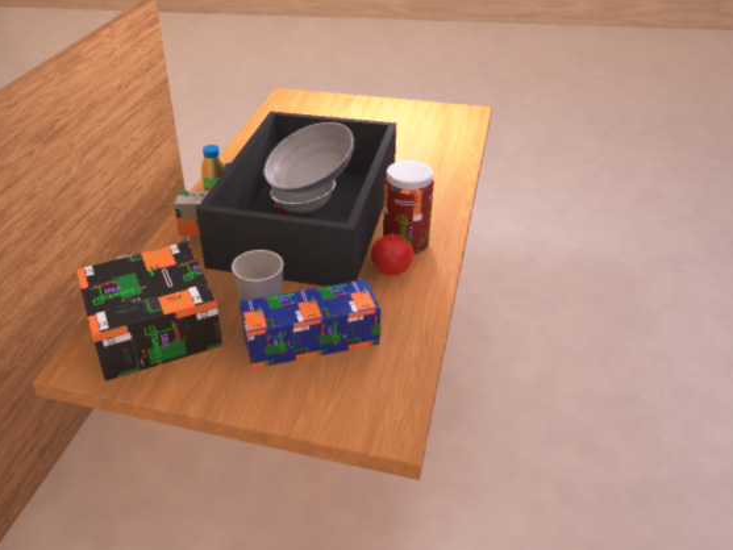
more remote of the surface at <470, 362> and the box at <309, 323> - The surface at <470, 362>.
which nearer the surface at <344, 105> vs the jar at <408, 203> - The jar at <408, 203>.
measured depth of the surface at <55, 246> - 1480 mm.
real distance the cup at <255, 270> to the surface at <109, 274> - 219 mm.
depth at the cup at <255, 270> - 1085 mm.
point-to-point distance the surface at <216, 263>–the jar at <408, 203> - 336 mm.
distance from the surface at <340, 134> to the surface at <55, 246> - 679 mm.
